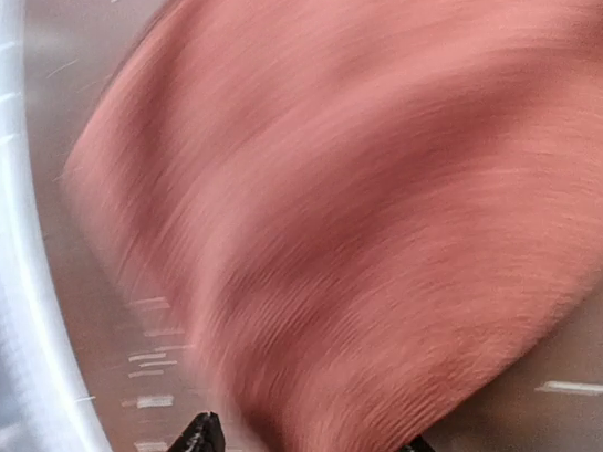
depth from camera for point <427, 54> 7.6 centimetres
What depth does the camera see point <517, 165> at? 7.2 centimetres
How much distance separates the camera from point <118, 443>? 17.8 centimetres
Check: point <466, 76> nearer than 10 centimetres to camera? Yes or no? Yes
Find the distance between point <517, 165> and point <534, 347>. 4.4 centimetres
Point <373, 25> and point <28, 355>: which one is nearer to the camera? Point <373, 25>
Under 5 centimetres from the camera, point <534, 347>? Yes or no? No
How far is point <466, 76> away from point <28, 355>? 34.4 centimetres
